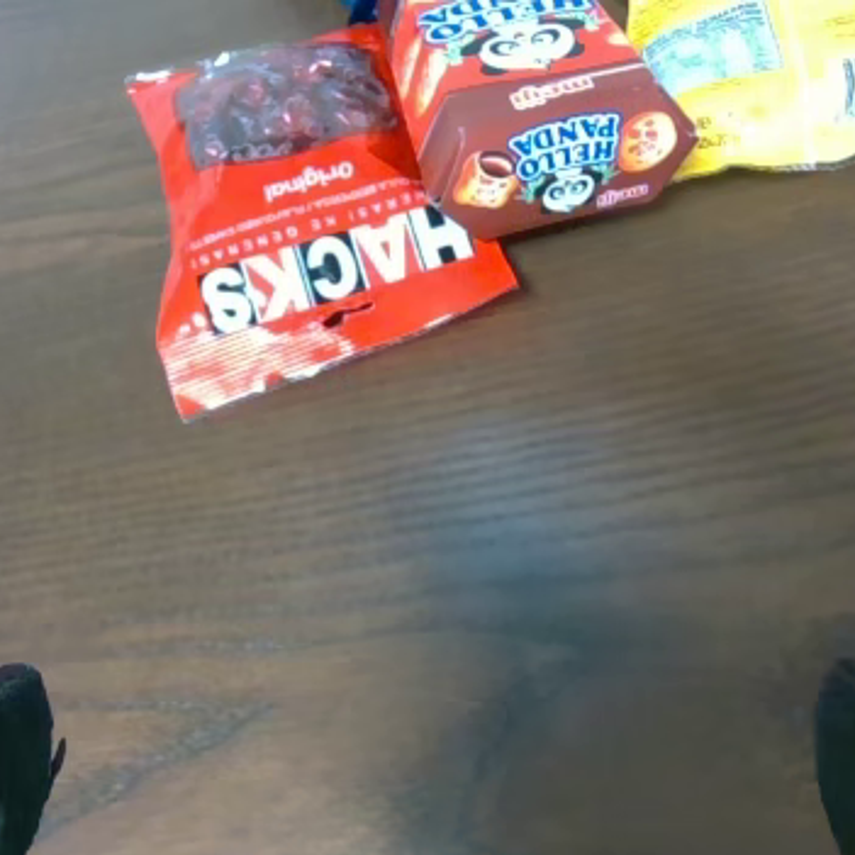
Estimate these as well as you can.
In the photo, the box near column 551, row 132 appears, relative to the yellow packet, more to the left.
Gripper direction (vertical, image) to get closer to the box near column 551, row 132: up.
